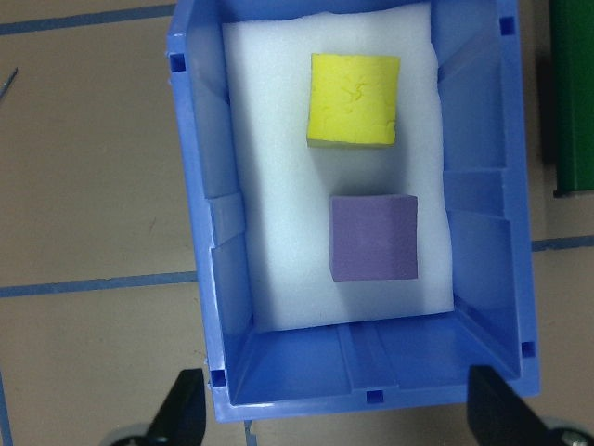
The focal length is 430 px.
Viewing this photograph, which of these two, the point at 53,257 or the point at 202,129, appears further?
the point at 53,257

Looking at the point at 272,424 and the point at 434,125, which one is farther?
the point at 272,424

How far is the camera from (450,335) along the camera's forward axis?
1.108 feet

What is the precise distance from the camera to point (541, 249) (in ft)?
1.28

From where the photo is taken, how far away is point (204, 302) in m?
0.27

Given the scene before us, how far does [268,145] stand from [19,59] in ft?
0.79

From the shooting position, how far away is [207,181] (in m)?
0.27

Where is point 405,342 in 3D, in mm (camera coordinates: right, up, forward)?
(81, -92, 334)

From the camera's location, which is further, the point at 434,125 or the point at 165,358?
the point at 165,358

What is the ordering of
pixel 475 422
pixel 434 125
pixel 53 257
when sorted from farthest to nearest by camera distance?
1. pixel 53 257
2. pixel 434 125
3. pixel 475 422

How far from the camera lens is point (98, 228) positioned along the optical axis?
0.40 metres

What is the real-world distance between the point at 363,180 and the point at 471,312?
13.5cm

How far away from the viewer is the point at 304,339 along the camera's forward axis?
358 mm

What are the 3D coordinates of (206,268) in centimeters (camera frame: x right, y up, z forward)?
(-5.8, -2.8, 26.6)

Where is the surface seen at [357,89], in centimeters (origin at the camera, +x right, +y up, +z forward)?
(3.9, 9.2, 29.5)

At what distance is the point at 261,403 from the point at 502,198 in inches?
7.76

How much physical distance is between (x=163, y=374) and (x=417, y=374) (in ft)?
0.82

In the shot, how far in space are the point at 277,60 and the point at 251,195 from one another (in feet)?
0.37

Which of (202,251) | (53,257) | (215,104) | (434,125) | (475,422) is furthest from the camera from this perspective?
(53,257)

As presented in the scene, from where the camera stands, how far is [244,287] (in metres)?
0.35

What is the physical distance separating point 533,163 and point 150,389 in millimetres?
414

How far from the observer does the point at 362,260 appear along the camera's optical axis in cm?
30.4

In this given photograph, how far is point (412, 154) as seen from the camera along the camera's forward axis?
359mm
